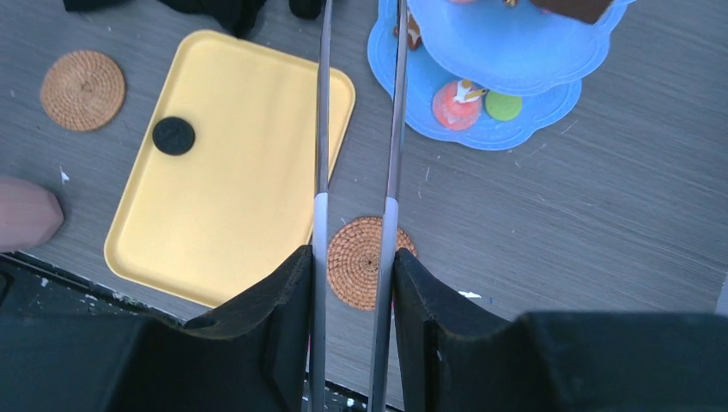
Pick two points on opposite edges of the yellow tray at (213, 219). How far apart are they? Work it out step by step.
Real size ≈ 30.9 cm
Edges: (187, 299), (272, 50)
Size in pixels = sqrt((272 - 187)^2 + (299 - 50)^2) = 263 px
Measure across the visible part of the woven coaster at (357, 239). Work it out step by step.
Real size ≈ 9.9 cm
Edges: (349, 304), (356, 219)
Size in pixels = sqrt((356 - 349)^2 + (304 - 219)^2) = 85 px
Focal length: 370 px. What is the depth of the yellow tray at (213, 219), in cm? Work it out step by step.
Depth = focal length * real size / size in pixels = 370 * 30.9 / 263 = 43.5 cm
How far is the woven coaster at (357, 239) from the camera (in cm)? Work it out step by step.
Depth = focal length * real size / size in pixels = 370 * 9.9 / 85 = 43.1 cm
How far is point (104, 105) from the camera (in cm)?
43.8
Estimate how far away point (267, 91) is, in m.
0.444
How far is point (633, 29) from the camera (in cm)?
46.0
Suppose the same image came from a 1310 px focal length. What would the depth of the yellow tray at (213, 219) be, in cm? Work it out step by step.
Depth = focal length * real size / size in pixels = 1310 * 30.9 / 263 = 153.9 cm
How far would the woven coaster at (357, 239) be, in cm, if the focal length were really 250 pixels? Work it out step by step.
Depth = focal length * real size / size in pixels = 250 * 9.9 / 85 = 29.1 cm
